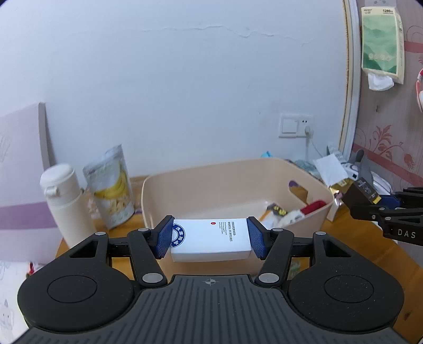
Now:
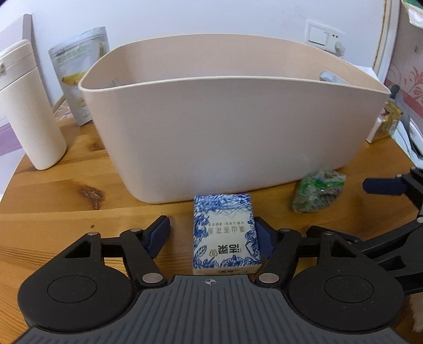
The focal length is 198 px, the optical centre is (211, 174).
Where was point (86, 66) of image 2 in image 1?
[111, 182]
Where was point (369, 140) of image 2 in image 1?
[331, 219]
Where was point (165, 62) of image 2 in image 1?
[177, 188]
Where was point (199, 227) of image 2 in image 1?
hidden
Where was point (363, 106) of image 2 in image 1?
[310, 223]
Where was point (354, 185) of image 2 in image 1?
hidden
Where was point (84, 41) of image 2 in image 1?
[108, 161]
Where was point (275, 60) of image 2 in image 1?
[255, 175]
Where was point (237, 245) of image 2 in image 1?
hidden
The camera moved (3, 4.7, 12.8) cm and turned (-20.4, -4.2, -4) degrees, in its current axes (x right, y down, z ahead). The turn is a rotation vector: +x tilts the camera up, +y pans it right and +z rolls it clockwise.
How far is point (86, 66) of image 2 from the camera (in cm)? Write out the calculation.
In image 1: (111, 182)
Lens distortion: too large to triangulate
Estimated depth: about 23.8 cm
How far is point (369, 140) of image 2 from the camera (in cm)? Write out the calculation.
In image 1: (331, 219)
Lens distortion: too large to triangulate
Estimated depth: about 26.0 cm
